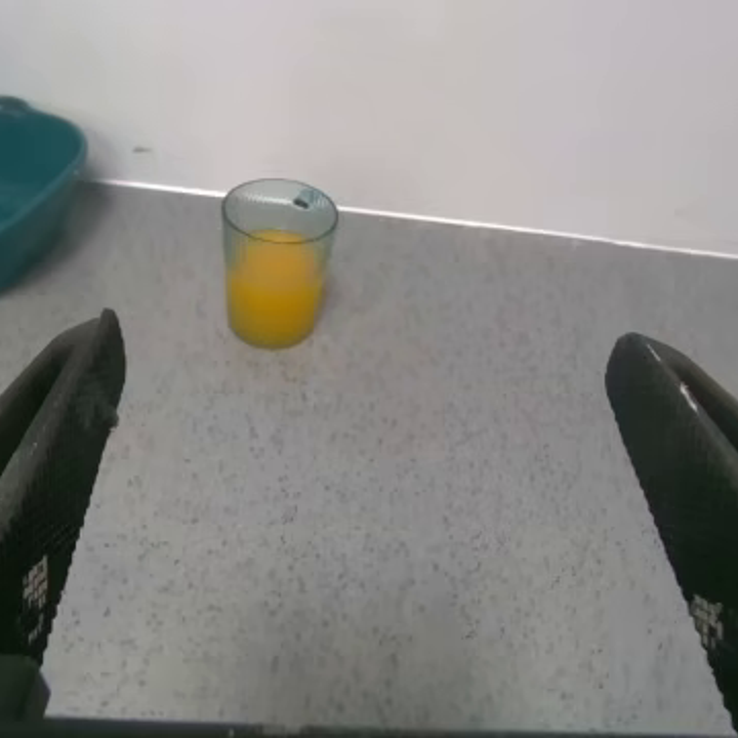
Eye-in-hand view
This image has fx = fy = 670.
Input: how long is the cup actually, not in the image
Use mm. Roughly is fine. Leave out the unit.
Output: 131
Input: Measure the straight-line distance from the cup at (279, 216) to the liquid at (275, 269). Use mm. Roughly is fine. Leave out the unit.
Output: 74
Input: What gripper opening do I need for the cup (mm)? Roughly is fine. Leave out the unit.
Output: 73
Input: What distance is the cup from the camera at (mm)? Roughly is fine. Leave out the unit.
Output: 527
